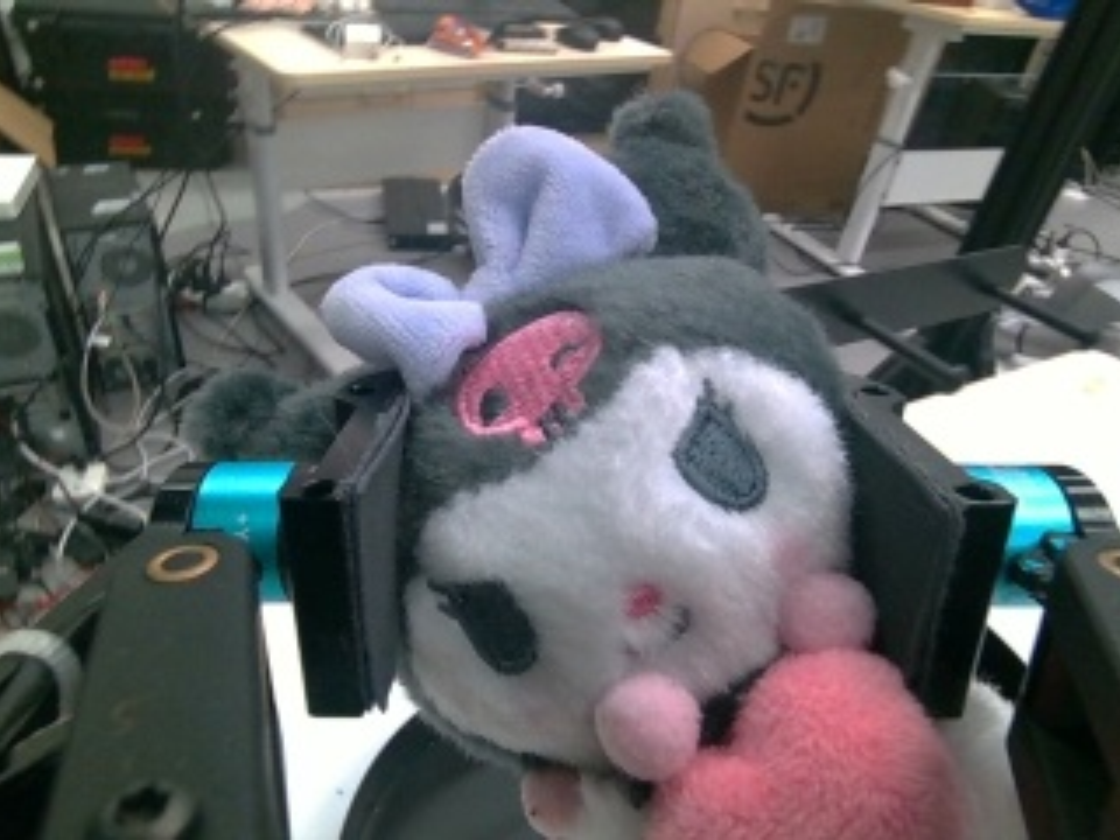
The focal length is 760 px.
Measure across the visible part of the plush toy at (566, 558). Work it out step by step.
True span ≈ 5.4 cm
Edges: (402, 622), (843, 451)
Span in the image = √((843 − 402)² + (622 − 451)²) = 473 px
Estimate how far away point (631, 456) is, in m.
0.08
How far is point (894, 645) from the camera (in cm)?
7.8
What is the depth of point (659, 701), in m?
0.08
